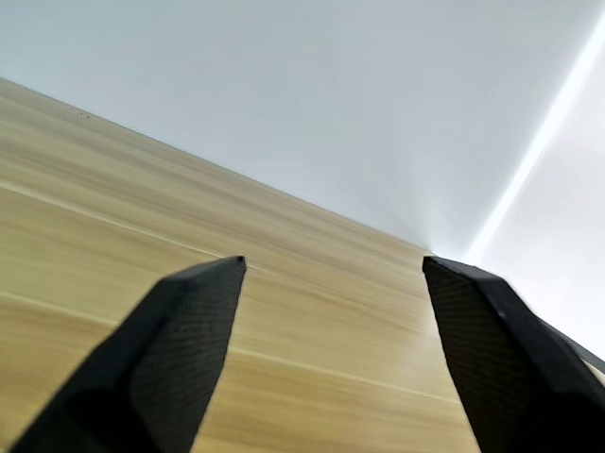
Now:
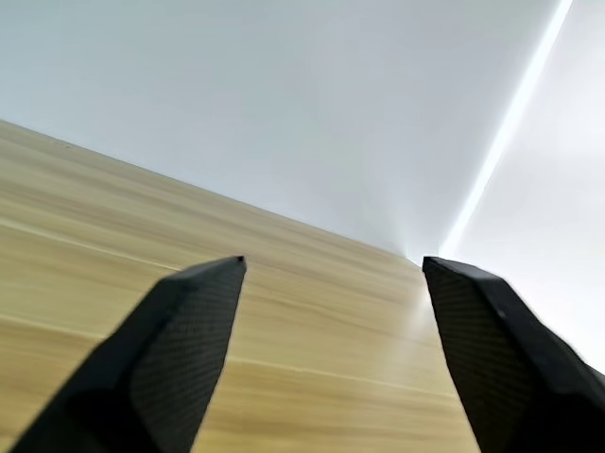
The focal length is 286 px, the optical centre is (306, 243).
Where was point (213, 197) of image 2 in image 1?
[235, 178]
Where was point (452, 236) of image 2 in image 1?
[484, 232]
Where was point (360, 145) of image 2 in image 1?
[393, 129]
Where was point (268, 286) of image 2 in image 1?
[296, 275]
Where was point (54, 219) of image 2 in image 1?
[76, 191]
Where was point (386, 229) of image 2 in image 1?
[412, 221]
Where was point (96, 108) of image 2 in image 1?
[120, 77]
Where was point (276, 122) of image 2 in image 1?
[306, 100]
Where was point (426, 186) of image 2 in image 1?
[460, 177]
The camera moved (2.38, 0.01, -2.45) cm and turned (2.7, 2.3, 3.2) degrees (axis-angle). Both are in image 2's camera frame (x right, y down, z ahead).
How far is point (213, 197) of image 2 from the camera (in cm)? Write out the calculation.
Match in image 1: (235, 178)
Lens distortion: small
Without the rotation = (235, 178) rotated by (-2.7, -2.3, -3.2) degrees = (220, 196)
Disparity in x = 220 - 213 = 7 px, too small to triangulate
Depth ~ 58.0 cm
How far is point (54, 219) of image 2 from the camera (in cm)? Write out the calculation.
Match in image 1: (76, 191)
Lens distortion: small
Without the rotation = (76, 191) rotated by (-2.7, -2.3, -3.2) degrees = (56, 217)
Disparity in x = 56 - 54 = 2 px, too small to triangulate
Depth ~ 30.1 cm
